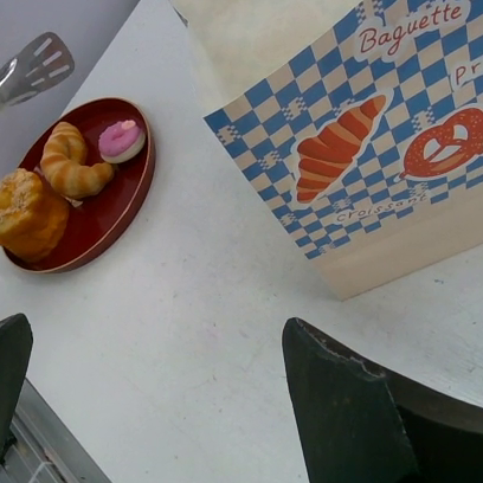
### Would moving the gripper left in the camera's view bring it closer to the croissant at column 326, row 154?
No.

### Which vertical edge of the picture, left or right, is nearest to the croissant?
Right.

